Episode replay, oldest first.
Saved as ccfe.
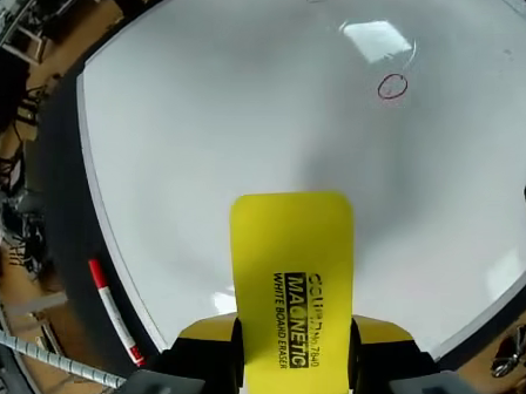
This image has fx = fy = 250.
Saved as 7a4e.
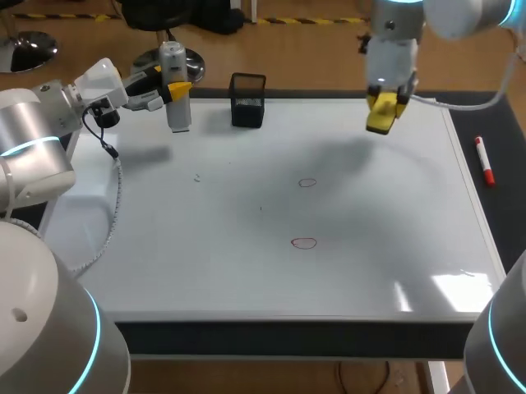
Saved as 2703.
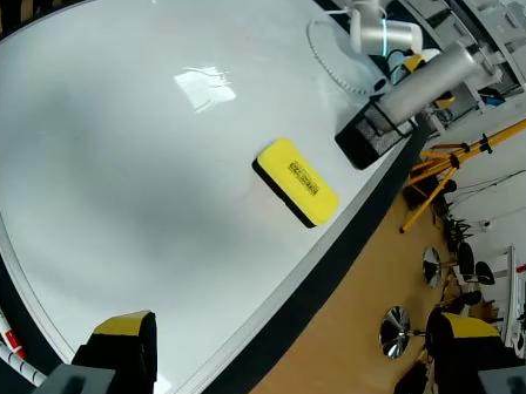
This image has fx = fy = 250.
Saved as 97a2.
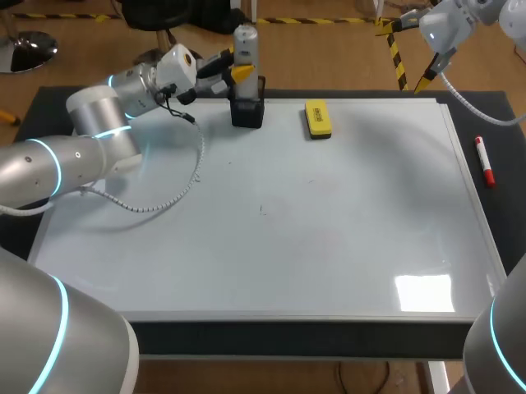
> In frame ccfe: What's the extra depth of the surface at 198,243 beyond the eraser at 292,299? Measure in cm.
Along the viewing axis, the surface at 198,243 lies beyond the eraser at 292,299 by 14.0 cm.
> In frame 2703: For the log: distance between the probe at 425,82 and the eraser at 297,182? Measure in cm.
The segment joining the probe at 425,82 and the eraser at 297,182 has a length of 21.2 cm.
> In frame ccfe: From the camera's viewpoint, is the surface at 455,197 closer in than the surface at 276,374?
no
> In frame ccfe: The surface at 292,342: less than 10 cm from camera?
yes
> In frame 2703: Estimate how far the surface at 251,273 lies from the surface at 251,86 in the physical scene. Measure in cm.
The real-world distance between the surface at 251,86 and the surface at 251,273 is approximately 25.9 cm.
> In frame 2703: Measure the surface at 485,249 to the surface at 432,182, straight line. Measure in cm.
The distance from the surface at 485,249 to the surface at 432,182 is 143.5 cm.
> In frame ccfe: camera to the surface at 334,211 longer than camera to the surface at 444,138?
no
